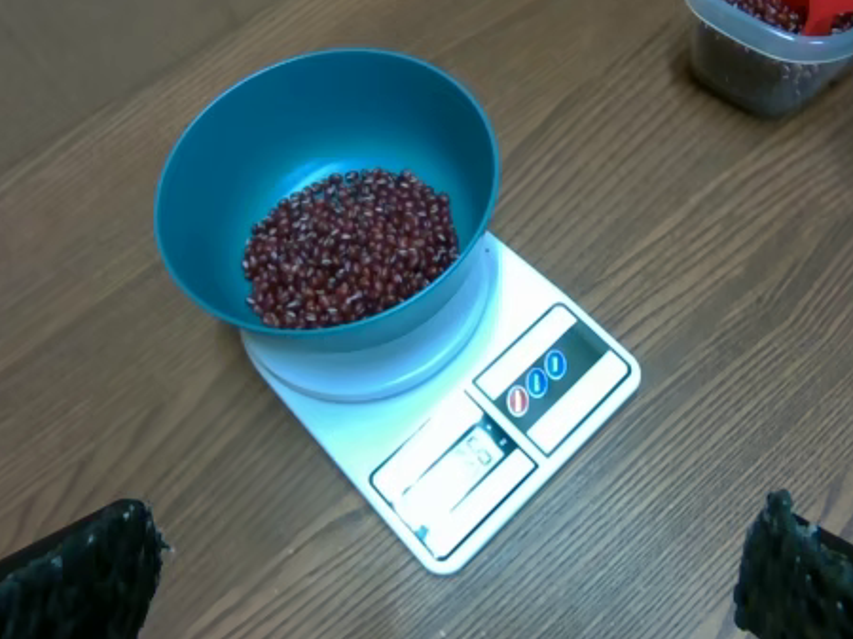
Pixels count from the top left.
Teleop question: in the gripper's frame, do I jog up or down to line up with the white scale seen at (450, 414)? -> Down.
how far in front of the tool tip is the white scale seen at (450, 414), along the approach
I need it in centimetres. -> 19.5 centimetres.
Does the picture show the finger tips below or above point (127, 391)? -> Below.
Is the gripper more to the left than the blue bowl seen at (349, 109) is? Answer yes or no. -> No.
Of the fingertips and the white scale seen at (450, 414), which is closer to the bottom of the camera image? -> The fingertips.
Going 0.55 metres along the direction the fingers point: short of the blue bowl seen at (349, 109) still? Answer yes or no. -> No.
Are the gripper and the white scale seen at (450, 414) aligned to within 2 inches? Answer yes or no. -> No.
